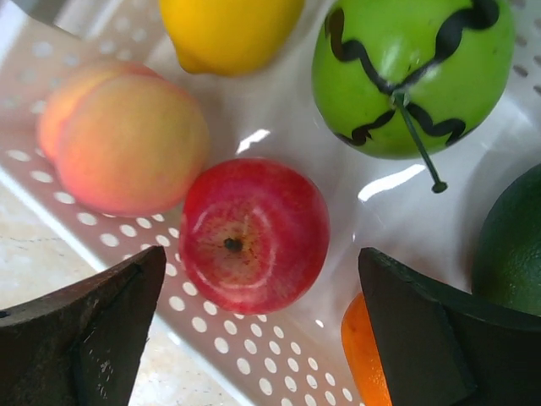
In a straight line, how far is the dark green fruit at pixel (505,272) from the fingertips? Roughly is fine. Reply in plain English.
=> The dark green fruit at pixel (505,272) is located 5 in from the end effector's fingertips.
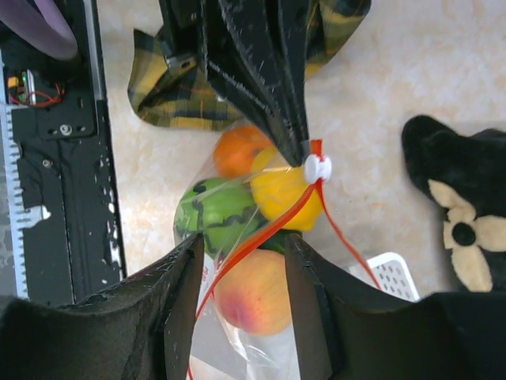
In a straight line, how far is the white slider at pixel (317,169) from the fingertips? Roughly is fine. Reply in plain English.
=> The white slider at pixel (317,169) is located 2 in from the end effector's fingertips.
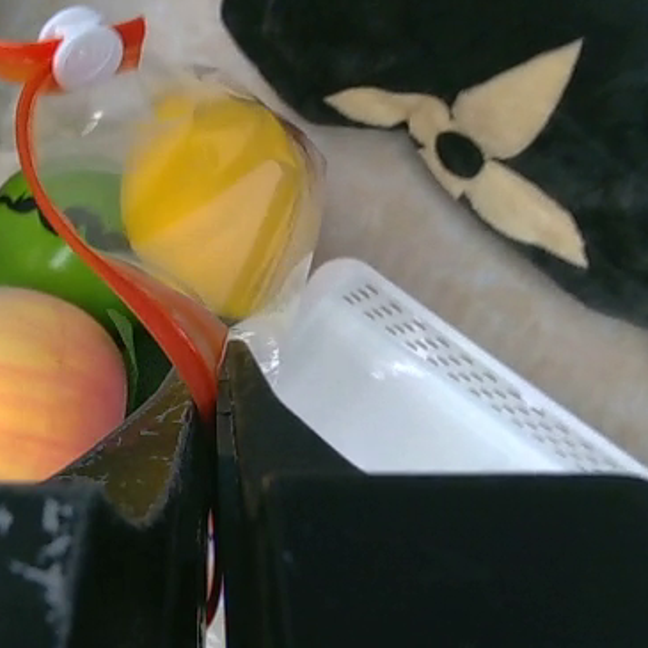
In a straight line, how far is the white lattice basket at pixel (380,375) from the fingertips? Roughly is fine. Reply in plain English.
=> The white lattice basket at pixel (380,375) is located 11 in from the end effector's fingertips.
